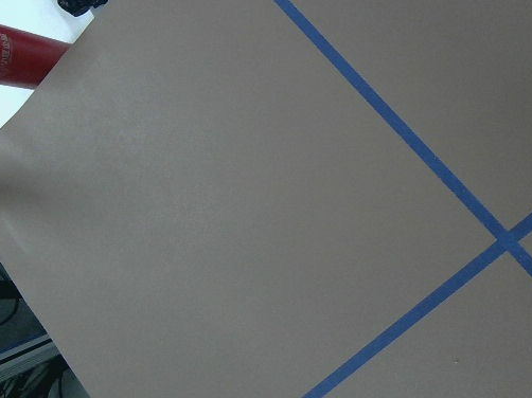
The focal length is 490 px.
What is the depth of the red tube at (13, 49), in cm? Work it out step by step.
Actual span ≈ 5.9 cm
Edges: (4, 84), (18, 30)
Span in pixels = √((18 − 4)² + (84 − 30)²) = 56 px
Depth = focal length × actual span / span in pixels = 490 × 5.9 / 56 = 51.6 cm
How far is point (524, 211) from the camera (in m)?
0.37
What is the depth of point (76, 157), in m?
0.49
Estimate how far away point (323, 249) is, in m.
0.41
